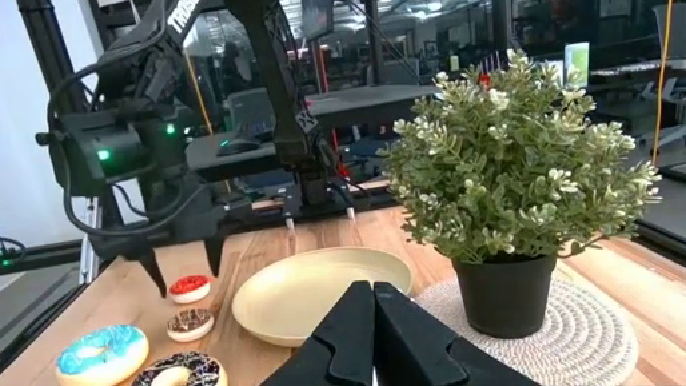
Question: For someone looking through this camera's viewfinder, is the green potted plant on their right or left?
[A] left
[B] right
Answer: B

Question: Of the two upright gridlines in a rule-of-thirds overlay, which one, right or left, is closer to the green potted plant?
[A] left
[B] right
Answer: B

